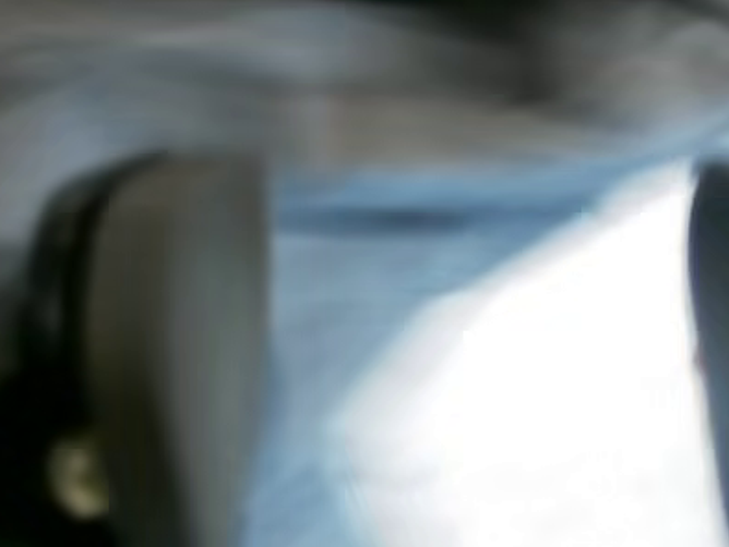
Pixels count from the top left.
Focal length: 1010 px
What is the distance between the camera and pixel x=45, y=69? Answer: Approx. 0.207 metres.
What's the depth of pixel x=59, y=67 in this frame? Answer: Approx. 0.209 metres.
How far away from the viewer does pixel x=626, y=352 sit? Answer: Approx. 0.345 metres.
